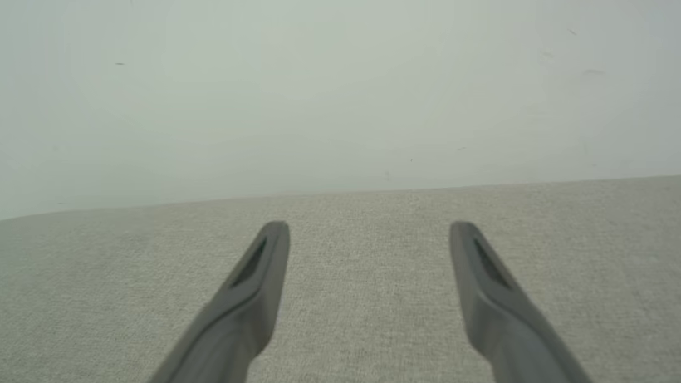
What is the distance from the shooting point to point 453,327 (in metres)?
0.246

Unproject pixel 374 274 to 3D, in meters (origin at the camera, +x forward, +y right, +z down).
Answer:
(0.307, 0.026, 0.064)

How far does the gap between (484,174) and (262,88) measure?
345 millimetres

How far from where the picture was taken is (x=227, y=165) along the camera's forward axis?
2.197 ft

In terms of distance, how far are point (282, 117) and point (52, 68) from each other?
15.16 inches

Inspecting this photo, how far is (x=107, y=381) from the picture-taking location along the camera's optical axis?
262 millimetres

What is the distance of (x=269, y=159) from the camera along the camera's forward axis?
0.647 meters

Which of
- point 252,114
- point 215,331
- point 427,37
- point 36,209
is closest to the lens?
point 215,331

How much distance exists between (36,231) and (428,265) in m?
0.510

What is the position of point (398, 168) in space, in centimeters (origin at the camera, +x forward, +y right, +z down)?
(60.7, 8.7, -3.5)

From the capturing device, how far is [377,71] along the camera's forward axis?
0.549 m

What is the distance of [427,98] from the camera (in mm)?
550

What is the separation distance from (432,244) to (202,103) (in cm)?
44.9

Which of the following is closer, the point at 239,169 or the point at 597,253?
the point at 597,253

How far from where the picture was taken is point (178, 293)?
1.087 ft

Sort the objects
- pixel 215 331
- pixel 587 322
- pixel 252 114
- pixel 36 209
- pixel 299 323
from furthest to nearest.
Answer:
pixel 36 209, pixel 252 114, pixel 299 323, pixel 587 322, pixel 215 331

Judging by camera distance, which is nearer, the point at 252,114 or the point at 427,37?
the point at 427,37

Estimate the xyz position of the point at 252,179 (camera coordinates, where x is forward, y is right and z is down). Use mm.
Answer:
(670, -142, -19)

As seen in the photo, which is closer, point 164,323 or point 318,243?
point 164,323

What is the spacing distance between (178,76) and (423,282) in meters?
0.503

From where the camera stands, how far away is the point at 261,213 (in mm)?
447

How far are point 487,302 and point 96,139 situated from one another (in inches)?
30.54

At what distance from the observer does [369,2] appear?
1.683 ft
